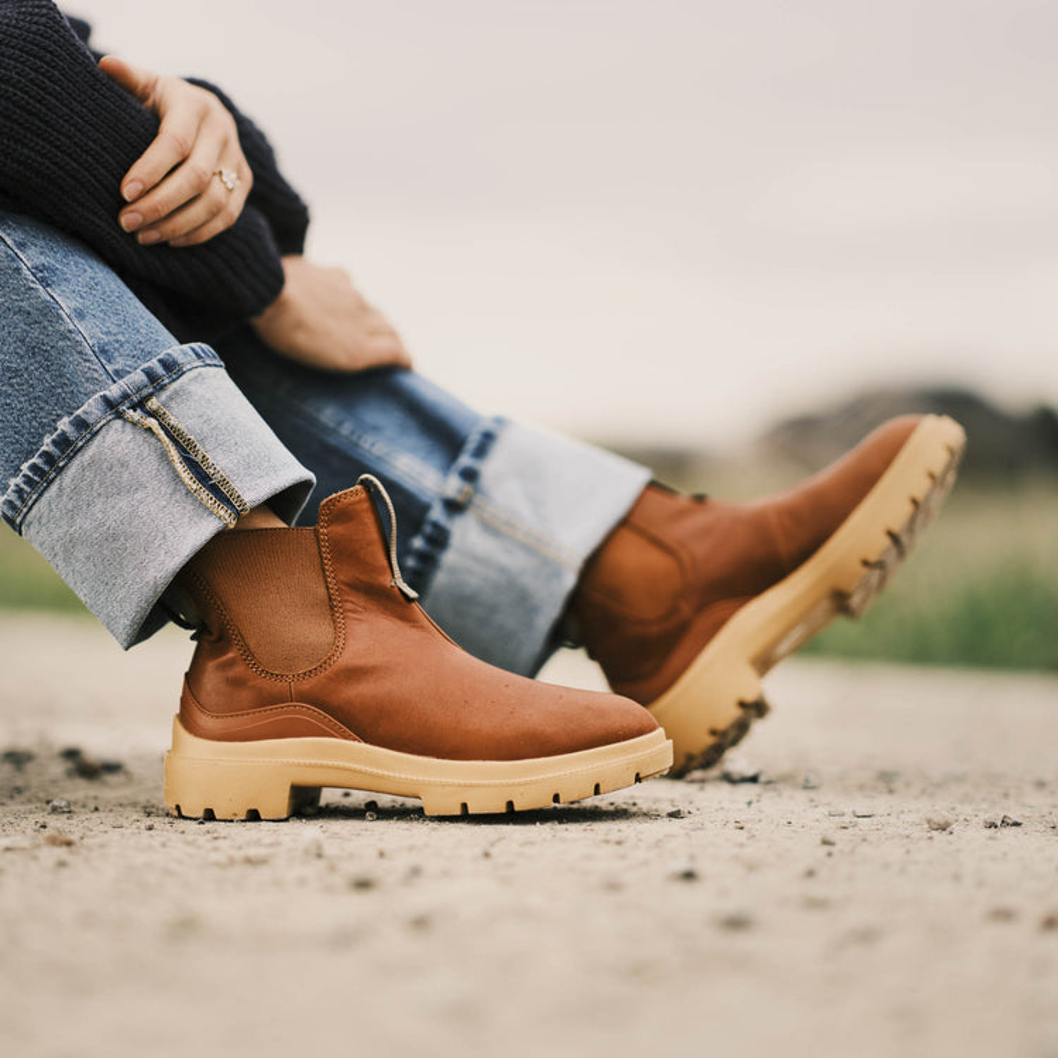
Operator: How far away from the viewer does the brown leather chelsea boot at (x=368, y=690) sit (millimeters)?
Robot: Around 936 millimeters
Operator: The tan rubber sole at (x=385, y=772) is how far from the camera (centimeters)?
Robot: Around 93.5 centimeters
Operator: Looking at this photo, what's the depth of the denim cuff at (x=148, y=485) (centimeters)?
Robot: Around 89.3 centimeters
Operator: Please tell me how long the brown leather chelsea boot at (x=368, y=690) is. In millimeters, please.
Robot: Around 268 millimeters
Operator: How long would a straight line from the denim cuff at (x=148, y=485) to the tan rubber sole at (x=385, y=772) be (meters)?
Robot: Around 0.204 meters
